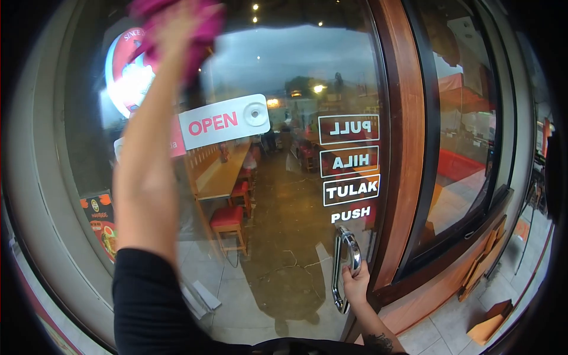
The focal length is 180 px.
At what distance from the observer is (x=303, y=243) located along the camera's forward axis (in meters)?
1.961

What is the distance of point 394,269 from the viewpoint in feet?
1.409

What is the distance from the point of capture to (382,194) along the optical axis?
0.389 m

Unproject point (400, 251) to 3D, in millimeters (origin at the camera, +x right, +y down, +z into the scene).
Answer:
(336, 208, 407)

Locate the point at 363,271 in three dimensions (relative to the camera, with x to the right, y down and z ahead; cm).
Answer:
(18.3, 21.1, 34.4)

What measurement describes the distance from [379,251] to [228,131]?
0.470 meters

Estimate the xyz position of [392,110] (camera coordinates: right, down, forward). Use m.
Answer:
(0.221, -0.135, 0.298)

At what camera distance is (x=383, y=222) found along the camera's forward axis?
39.8cm

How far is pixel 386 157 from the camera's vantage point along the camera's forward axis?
0.354 metres

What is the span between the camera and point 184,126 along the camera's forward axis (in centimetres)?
28.7

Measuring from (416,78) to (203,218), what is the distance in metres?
1.765

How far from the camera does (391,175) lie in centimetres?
34.7

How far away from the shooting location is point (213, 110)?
0.941ft

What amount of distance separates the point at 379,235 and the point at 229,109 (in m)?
0.458

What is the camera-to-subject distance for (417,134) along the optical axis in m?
0.292
